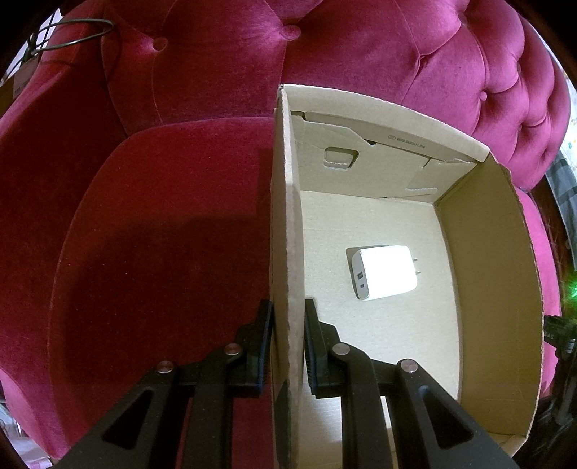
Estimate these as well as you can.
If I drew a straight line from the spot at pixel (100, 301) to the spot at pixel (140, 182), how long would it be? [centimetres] 14.6 centimetres
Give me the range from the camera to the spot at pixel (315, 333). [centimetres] 8.3 centimetres
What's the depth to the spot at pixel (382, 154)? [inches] 6.6 inches
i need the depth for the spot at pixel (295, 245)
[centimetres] 8.1 centimetres
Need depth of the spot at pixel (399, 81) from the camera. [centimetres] 21.5 centimetres
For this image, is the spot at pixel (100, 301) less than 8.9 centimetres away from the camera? no
